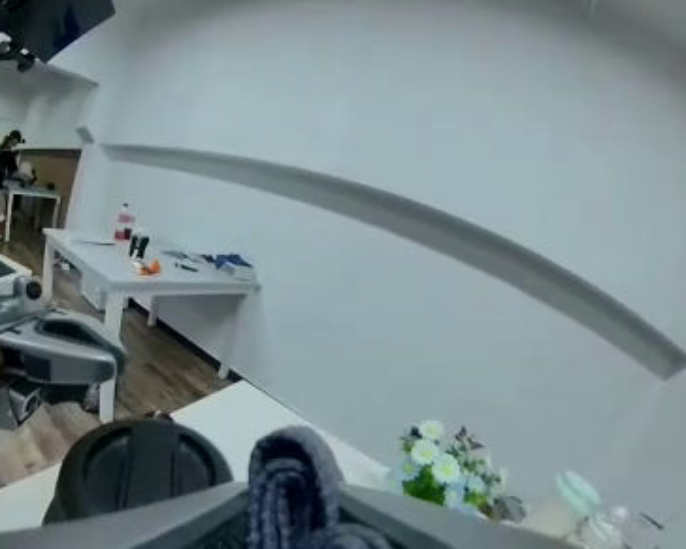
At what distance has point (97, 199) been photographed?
2548mm

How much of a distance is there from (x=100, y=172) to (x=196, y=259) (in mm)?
2176

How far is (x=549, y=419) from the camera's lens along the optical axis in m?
1.224

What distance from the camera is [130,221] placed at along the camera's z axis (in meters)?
1.588

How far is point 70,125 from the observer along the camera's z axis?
287.2cm

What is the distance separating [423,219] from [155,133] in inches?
88.73

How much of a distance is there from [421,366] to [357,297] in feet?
1.672

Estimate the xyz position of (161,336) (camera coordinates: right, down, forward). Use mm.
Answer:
(-1492, 465, 1998)

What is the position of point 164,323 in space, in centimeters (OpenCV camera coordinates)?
(-150.3, 36.7, 208.9)

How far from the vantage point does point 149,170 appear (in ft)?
7.302

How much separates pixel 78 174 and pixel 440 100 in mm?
3905

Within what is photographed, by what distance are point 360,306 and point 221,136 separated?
147.7 centimetres

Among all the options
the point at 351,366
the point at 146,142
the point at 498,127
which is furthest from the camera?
the point at 146,142

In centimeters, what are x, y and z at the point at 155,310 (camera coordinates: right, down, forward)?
(-159.5, 25.0, 209.6)

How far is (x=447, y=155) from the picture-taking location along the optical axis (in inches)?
53.49

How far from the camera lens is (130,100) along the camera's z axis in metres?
2.271

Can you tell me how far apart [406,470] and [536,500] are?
1.642m

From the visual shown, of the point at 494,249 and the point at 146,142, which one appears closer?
the point at 494,249

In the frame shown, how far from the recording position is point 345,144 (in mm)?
1523

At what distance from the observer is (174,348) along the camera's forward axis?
6.313 ft

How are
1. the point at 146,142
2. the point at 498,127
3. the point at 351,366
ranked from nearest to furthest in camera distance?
the point at 498,127 < the point at 351,366 < the point at 146,142

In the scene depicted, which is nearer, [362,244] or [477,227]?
[477,227]

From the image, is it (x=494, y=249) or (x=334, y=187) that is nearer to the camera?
(x=494, y=249)
